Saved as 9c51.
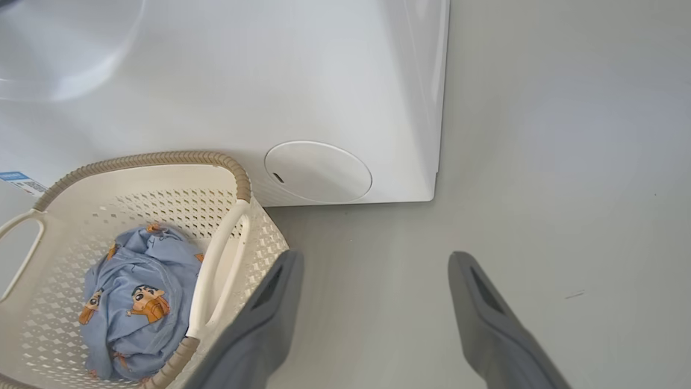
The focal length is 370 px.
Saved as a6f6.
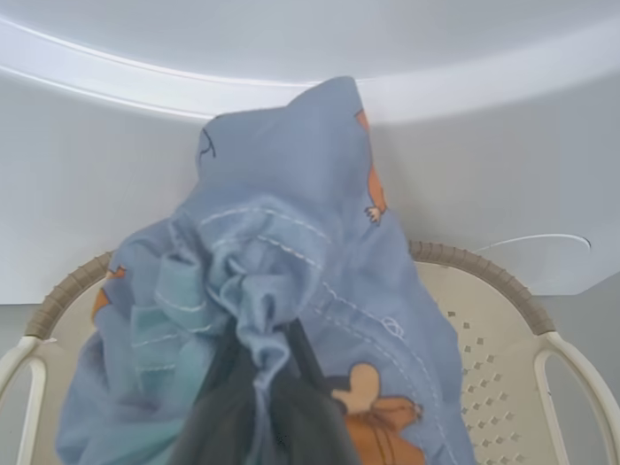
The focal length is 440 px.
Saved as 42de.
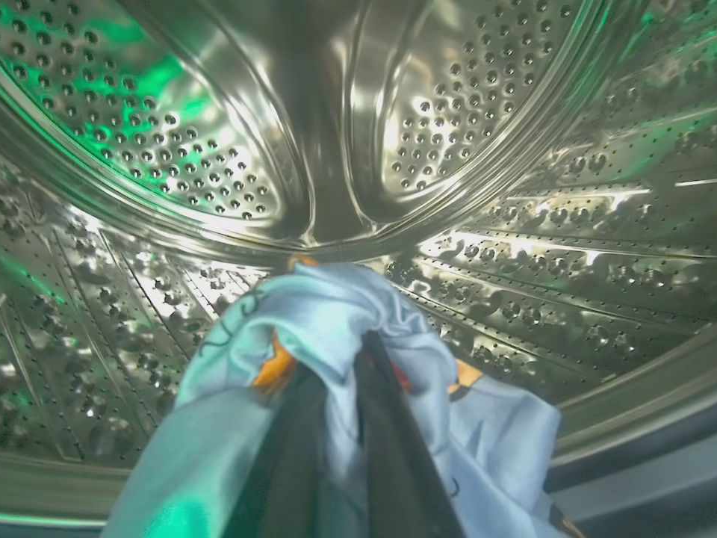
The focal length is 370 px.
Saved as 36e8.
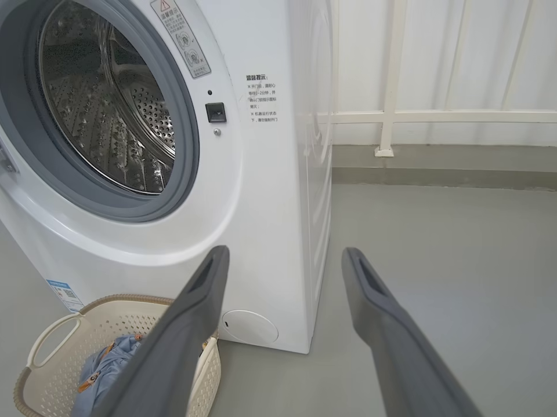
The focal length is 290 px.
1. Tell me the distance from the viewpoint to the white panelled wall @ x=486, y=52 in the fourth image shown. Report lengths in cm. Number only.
84.0
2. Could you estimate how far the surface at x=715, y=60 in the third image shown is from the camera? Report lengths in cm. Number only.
21.5
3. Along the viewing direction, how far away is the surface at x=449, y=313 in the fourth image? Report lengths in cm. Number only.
58.0
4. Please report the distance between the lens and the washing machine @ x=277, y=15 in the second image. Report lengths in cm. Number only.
15.8
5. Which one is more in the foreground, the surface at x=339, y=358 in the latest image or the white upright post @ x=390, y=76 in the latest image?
surface at x=339, y=358 in the latest image
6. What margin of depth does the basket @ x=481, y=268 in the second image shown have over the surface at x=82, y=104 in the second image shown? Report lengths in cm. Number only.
10.5
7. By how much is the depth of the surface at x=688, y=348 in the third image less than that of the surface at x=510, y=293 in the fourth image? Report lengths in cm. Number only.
46.5
